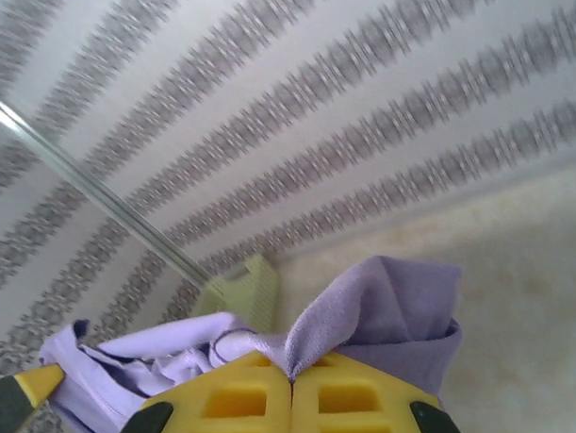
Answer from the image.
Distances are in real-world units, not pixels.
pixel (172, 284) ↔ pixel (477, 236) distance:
783 mm.
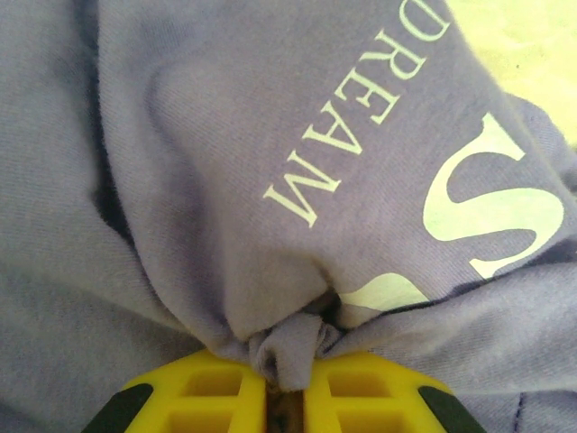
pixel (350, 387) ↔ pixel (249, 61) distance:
72 mm.
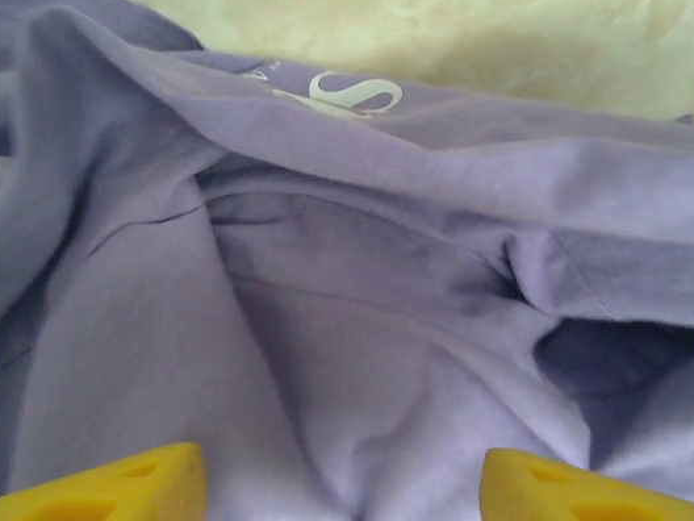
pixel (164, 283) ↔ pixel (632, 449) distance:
129 mm.
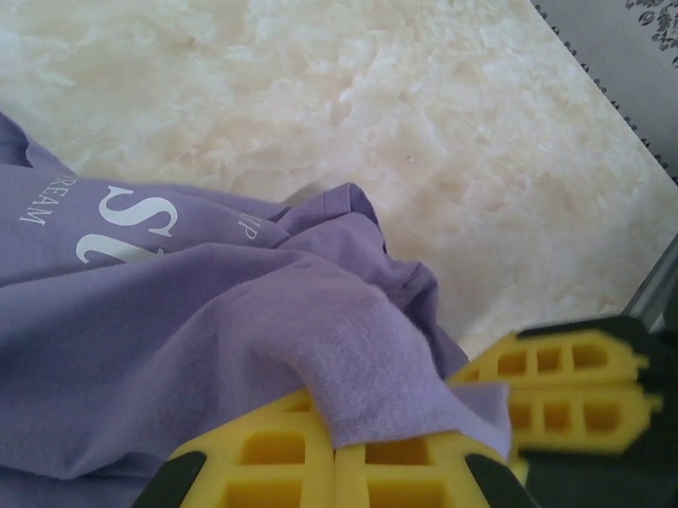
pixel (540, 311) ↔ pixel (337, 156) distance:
196 mm.
